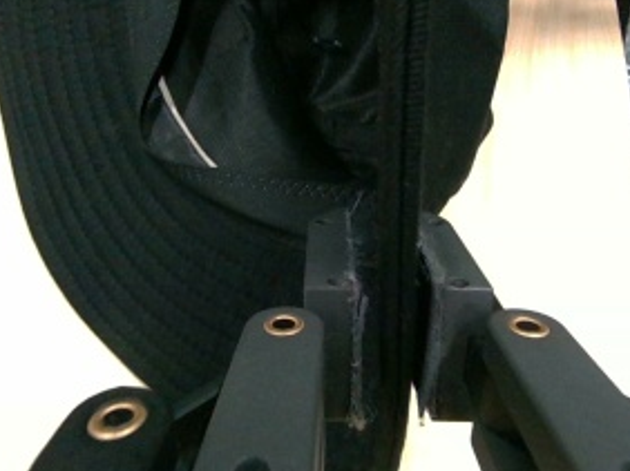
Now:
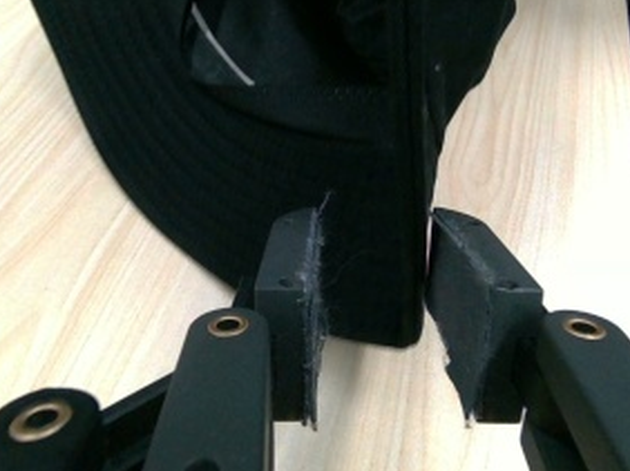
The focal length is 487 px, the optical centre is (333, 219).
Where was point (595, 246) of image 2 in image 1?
[599, 287]
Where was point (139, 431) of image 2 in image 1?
on the gripper
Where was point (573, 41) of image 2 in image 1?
[566, 60]
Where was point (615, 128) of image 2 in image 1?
[614, 155]
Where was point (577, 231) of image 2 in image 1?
[579, 269]
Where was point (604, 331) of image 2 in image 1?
on the gripper
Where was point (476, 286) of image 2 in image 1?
on the gripper
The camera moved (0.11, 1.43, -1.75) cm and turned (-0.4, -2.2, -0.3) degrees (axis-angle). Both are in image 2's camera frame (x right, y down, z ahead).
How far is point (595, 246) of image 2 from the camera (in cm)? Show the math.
Same point in image 1: (599, 287)
Lens distortion: small
Corrected for the turn = (599, 287) rotated by (0.4, 2.2, 0.3) degrees = (623, 286)
Parallax in y = 286 − 246 = 40 px
Pixels from centre = 286 − 219 = 67 px
Depth = (focal length × move down − pixels from centre × move ahead) ÷ parallax = (487 × 1.43 − 67 × (-1.75)) ÷ 40 = (696.41 − (-117.25)) ÷ 40 = 813.66 ÷ 40 = 20.3 cm
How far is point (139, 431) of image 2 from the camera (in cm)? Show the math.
Same point in image 1: it moves with the camera, so can't triangulate
Depth ≈ 6.7 cm
